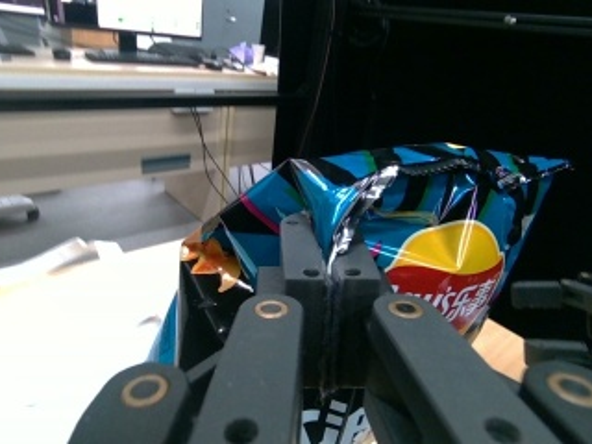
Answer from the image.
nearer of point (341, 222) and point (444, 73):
point (341, 222)
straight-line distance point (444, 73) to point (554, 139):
0.38 m
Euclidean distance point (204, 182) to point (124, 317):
1.52 m
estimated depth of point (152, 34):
1.66 m
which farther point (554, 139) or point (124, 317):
point (554, 139)
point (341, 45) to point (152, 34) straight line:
0.81 m
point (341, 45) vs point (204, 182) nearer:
point (341, 45)
